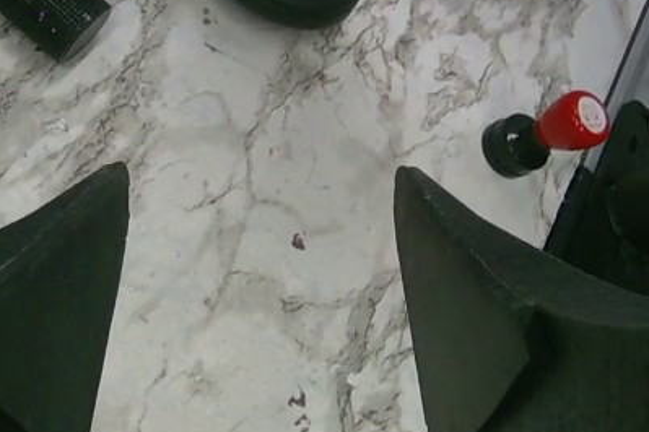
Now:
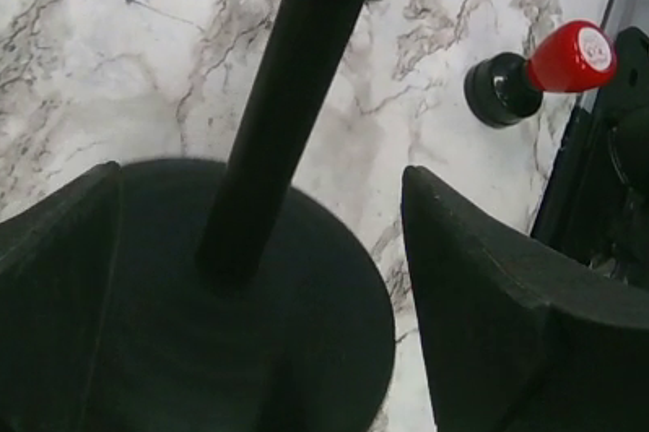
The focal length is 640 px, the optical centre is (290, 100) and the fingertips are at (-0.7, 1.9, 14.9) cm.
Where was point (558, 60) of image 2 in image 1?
[561, 123]
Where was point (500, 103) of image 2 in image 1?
[512, 156]
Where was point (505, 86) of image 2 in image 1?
[516, 142]
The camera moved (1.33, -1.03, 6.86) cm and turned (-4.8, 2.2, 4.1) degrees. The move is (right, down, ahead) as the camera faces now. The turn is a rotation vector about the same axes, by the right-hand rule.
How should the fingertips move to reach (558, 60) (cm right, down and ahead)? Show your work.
Same point in image 1: (561, 123)
Lens distortion: small
Without the rotation = (561, 123) rotated by (4.8, -2.2, -4.1) degrees = (532, 51)
Parallax in x = 532 - 558 = -26 px
Pixels from centre = 532 - 290 = 242 px
Depth = (focal length × move right - pixels from centre × move ahead) / parallax = (640 × 1.33 - 242 × 6.86) / (-26) = (851.2 - 1660.12) / (-26) = -808.92 / (-26) = 31.1 cm
Right of the camera = (x - centre x) × depth / focal length = (558 - 290) × 31.1 / 640 = 13.0 cm
Down from the camera = (y - centre y) × depth / focal length = (60 - 100) × 31.1 / 640 = -1.9 cm
From the fingertips = (right, down, depth) - fingertips = (13.0, -1.9, 31.1) - (-0.7, 1.9, 14.9) = (13.7, -3.8, 16.2) cm
If I closed now, would that point be between the fingertips? no
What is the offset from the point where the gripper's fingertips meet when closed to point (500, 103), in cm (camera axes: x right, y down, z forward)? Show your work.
Same point in image 1: (512, 156)
Lens distortion: small
Without the rotation = (512, 156) rotated by (4.8, -2.2, -4.1) degrees = (486, 87)
Parallax in y = 87 - 103 = -16 px
Pixels from centre = 87 - 100 = -13 px
Depth = (focal length × move down - pixels from centre × move ahead) / parallax = (640 × (-1.03) - (-13) × 6.86) / (-16) = (-659.2 - (-89.18)) / (-16) = -570.02 / (-16) = 35.6 cm
Right of the camera = (x - centre x) × depth / focal length = (500 - 290) × 35.6 / 640 = 11.7 cm
Down from the camera = (y - centre y) × depth / focal length = (103 - 100) × 35.6 / 640 = 0.2 cm
From the fingertips = (right, down, depth) - fingertips = (11.7, 0.2, 35.6) - (-0.7, 1.9, 14.9) = (12.4, -1.7, 20.7) cm
If I closed now, would that point be between the fingertips? no
